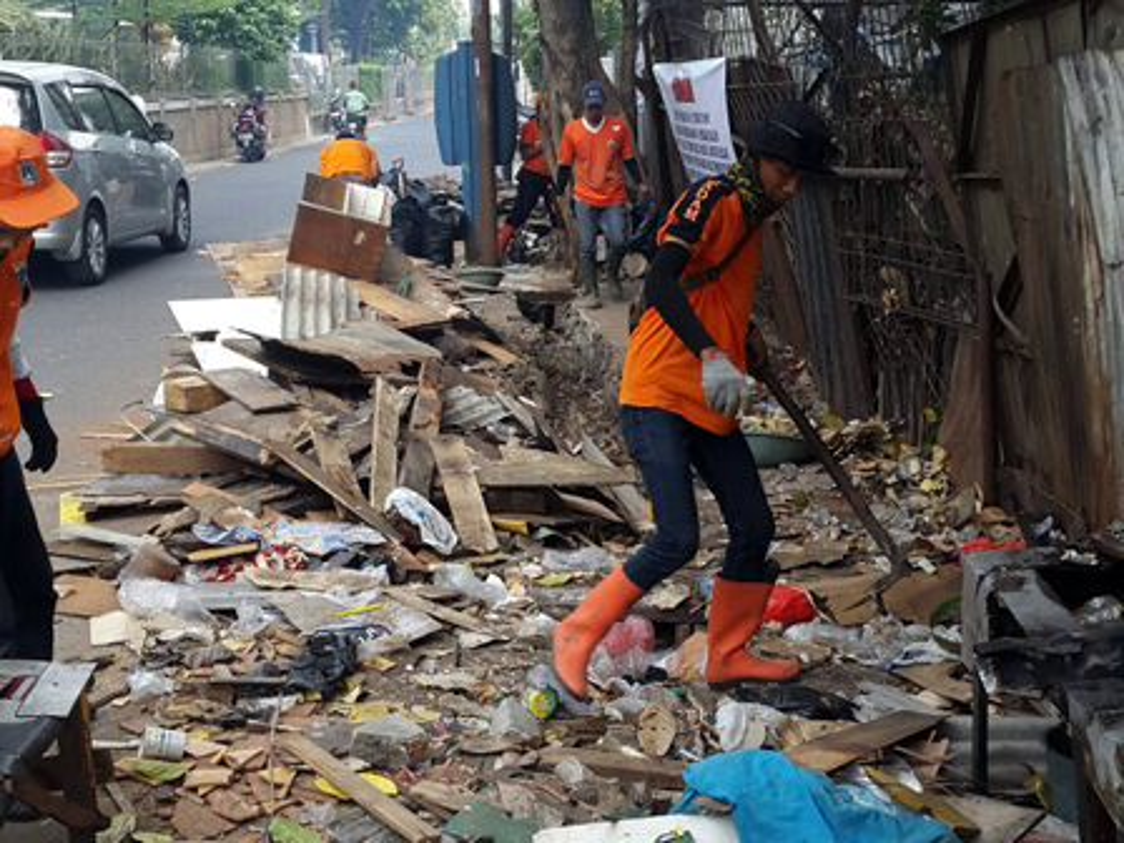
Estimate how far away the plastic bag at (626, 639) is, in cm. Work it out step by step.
Edges: (598, 643), (655, 643)
True span ≈ 21.2 cm
Span in the image = 655 - 598 = 57 px
Focal length ≈ 1540 px
Distance = focal length * true span / span in the image = 1540 * 21.2 / 57 = 572.8 cm
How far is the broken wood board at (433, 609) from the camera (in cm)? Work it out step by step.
Edges: (386, 588), (483, 630)
True span ≈ 41.7 cm
Span in the image = sqrt((483 - 386)^2 + (630 - 588)^2) = 106 px
Distance = focal length * true span / span in the image = 1540 * 41.7 / 106 = 605.8 cm
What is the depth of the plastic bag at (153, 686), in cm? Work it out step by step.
Edges: (128, 688), (173, 680)
True span ≈ 15.7 cm
Span in the image = sqrt((173 - 128)^2 + (688 - 680)^2) = 46 px
Distance = focal length * true span / span in the image = 1540 * 15.7 / 46 = 525.6 cm
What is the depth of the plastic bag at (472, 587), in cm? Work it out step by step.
Edges: (435, 569), (511, 597)
True span ≈ 34.3 cm
Span in the image = sqrt((511 - 435)^2 + (597 - 569)^2) = 81 px
Distance = focal length * true span / span in the image = 1540 * 34.3 / 81 = 652.1 cm
